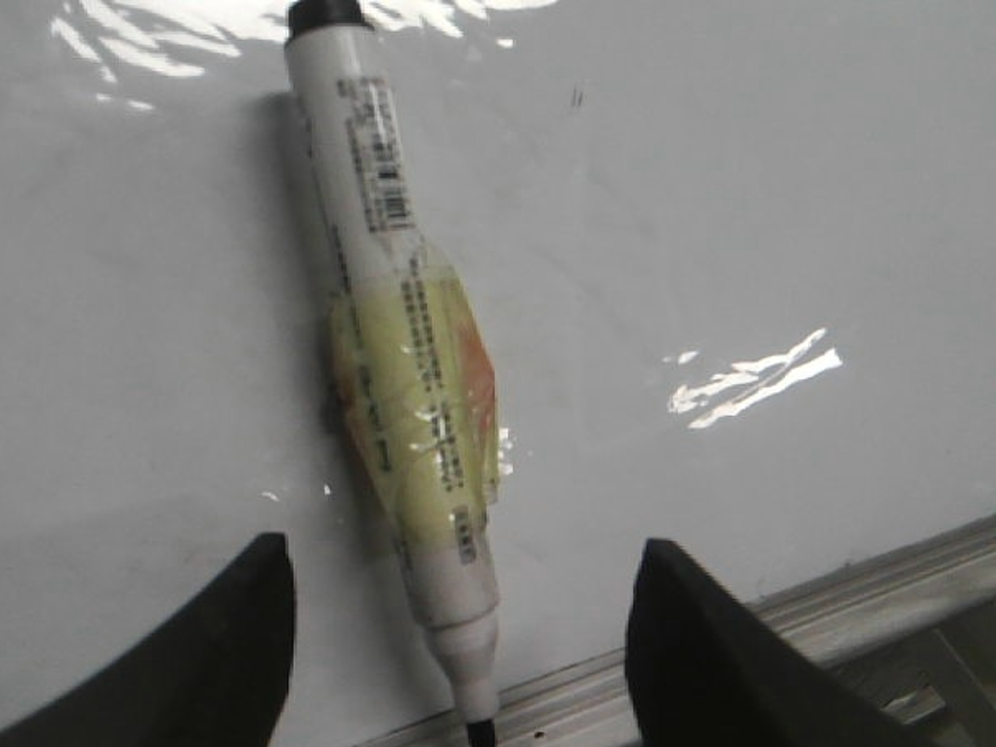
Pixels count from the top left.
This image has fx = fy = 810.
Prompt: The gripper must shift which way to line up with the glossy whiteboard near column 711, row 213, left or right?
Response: right

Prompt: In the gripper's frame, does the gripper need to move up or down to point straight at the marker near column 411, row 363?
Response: up

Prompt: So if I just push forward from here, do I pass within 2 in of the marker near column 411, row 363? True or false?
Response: true

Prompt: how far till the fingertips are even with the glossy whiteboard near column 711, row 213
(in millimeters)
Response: 89 mm

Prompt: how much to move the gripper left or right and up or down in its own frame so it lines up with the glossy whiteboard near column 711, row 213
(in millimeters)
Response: 57 mm to the right; 38 mm up

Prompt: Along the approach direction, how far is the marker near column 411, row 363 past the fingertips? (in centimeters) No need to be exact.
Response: 3 cm

